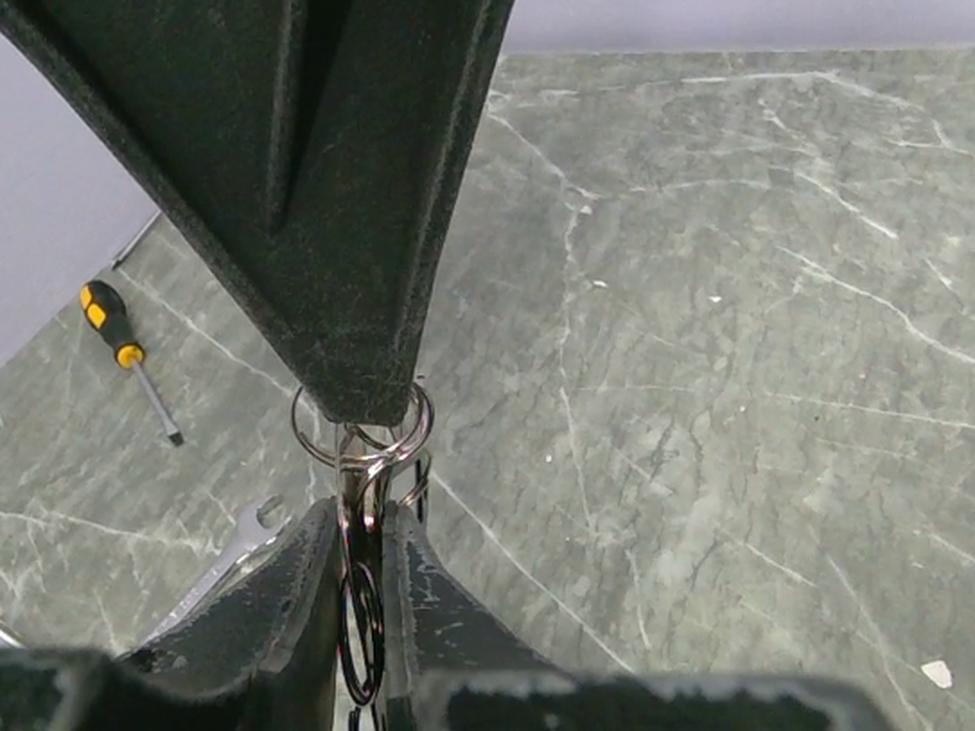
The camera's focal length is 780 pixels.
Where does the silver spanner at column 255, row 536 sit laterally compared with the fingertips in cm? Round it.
Probably 7 centimeters left.

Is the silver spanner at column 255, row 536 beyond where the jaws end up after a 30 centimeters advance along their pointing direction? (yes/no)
No.

